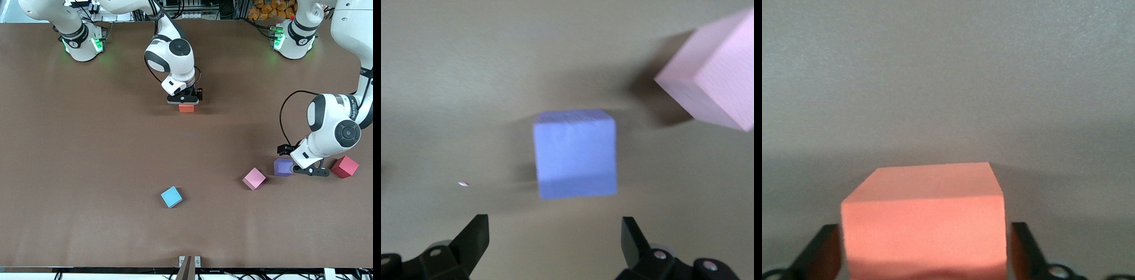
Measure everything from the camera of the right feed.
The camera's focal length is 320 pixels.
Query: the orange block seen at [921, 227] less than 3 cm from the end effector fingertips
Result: no
